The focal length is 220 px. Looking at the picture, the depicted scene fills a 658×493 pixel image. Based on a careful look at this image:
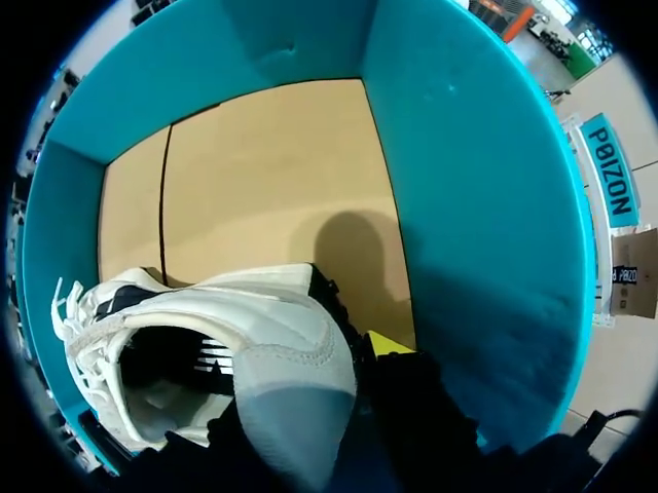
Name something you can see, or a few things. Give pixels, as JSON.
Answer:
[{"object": "white shoe", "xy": [257, 329]}]

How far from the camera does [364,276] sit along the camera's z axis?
15.9 cm

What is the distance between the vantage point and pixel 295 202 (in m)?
0.158

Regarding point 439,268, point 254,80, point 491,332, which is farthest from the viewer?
point 254,80

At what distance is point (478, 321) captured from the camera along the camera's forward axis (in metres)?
0.080

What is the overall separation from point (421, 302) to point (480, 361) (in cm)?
6.9

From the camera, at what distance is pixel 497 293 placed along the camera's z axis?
6.7 centimetres

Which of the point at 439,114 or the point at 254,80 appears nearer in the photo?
the point at 439,114

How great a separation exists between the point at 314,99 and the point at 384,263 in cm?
16.1

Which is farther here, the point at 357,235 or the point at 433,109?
the point at 357,235

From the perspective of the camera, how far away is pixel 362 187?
0.162 meters

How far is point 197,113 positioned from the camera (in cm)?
15.2

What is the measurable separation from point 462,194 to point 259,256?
0.453ft

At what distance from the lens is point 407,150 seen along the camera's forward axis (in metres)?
0.122

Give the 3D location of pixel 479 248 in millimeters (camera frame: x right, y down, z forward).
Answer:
(56, -2, 76)

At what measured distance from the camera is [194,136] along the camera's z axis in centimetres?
15.2

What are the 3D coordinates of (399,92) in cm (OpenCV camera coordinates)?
(3.6, -10.2, 10.7)

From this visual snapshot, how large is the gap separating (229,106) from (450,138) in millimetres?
201
